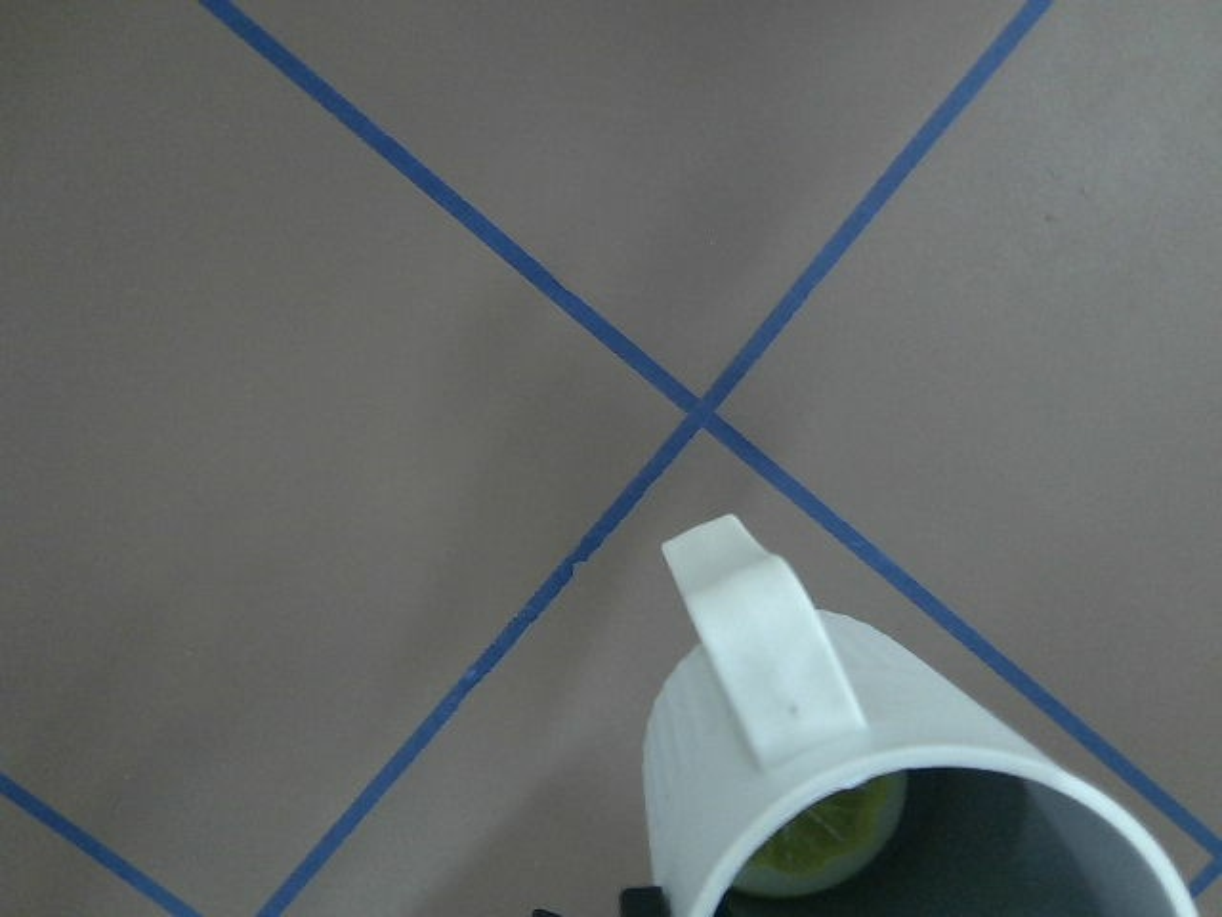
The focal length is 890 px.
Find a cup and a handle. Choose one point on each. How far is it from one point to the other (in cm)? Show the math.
Cup: pixel (795, 705), depth ≈ 14.8 cm
Handle: pixel (757, 621), depth ≈ 15.5 cm
Difference across the image ≈ 1.4 cm
Depth difference = 15.5 − 14.8 = 0.7 cm
Distance = √(difference across the image² + depth difference²) = √(1.4² + 0.7²) = 1.6 cm
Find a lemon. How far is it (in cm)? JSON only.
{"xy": [825, 845], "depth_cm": 22.4}
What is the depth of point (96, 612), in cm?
46.5
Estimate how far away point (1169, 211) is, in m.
0.446
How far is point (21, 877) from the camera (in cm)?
48.6
